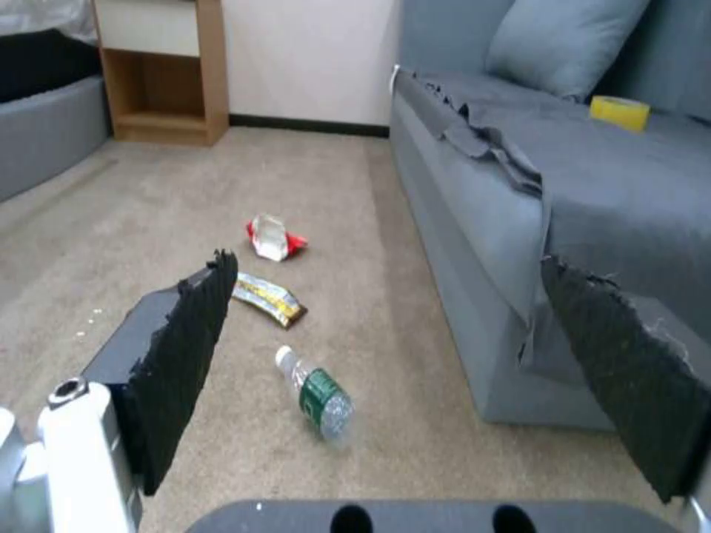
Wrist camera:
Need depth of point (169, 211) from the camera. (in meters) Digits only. 1.08
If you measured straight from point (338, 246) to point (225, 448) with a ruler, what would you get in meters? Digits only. 0.56
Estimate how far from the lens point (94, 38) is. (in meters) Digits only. 1.42
